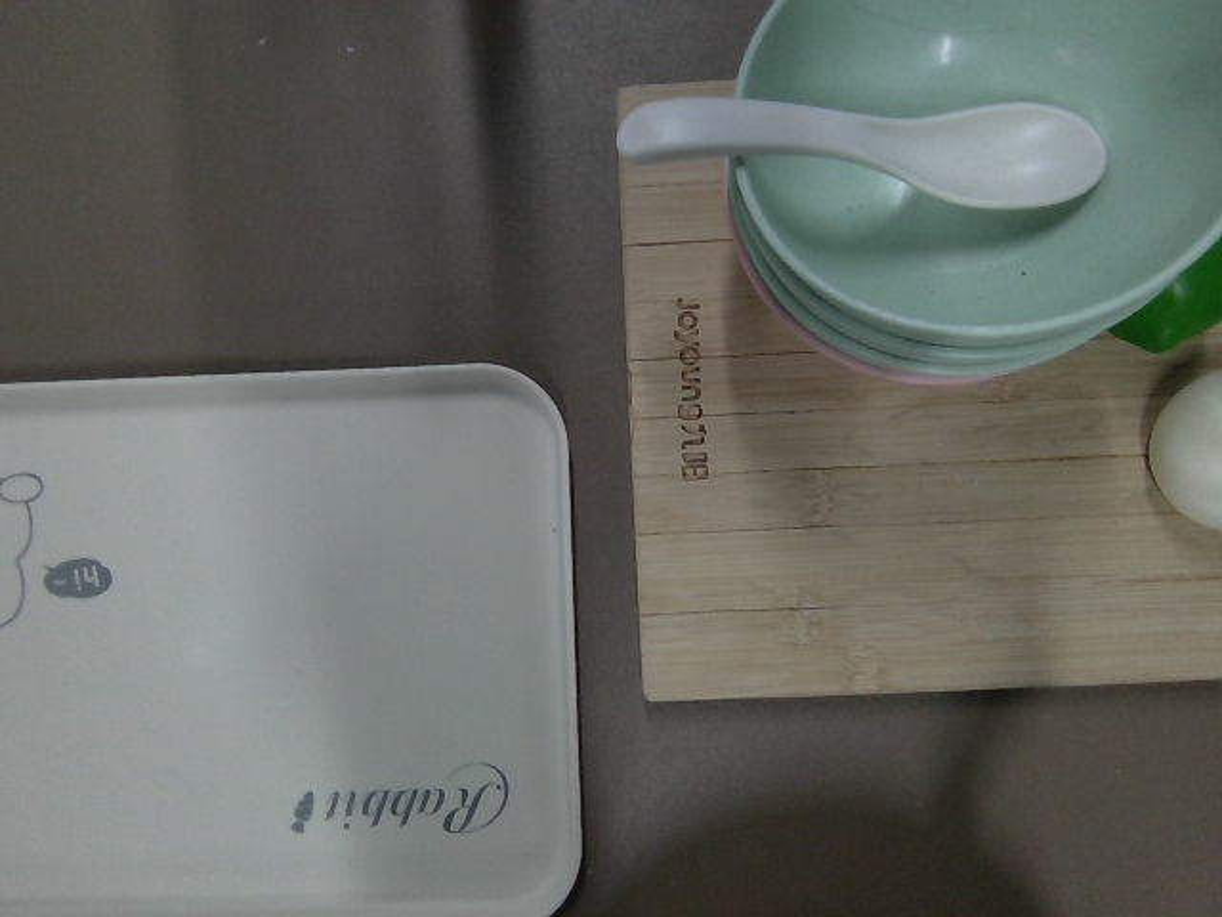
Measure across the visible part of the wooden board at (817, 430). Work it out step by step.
True size ≈ 19.7 cm
Edge pixels: (632, 436), (1151, 420)
Size in the image = √((1151 - 632)² + (436 - 420)²) = 519 px
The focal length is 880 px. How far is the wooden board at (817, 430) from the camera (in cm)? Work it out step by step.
Depth = focal length · true size / size in the image = 880 · 19.7 / 519 = 33.4 cm
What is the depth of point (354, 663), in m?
0.36
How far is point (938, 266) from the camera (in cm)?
27.6
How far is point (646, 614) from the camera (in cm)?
33.8
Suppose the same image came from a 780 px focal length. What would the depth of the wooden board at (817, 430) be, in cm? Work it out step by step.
Depth = focal length · true size / size in the image = 780 · 19.7 / 519 = 29.6 cm
